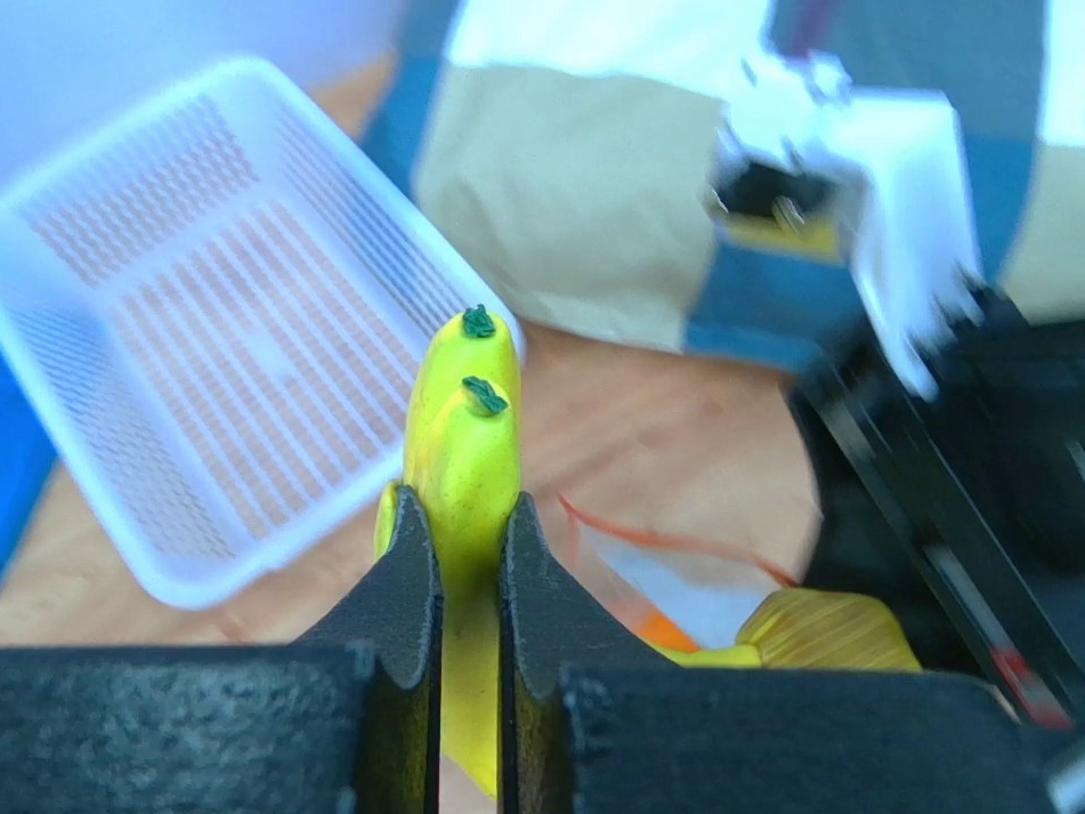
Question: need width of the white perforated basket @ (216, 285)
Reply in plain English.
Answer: Side to side, the width of the white perforated basket @ (216, 285) is about 26.6 cm.

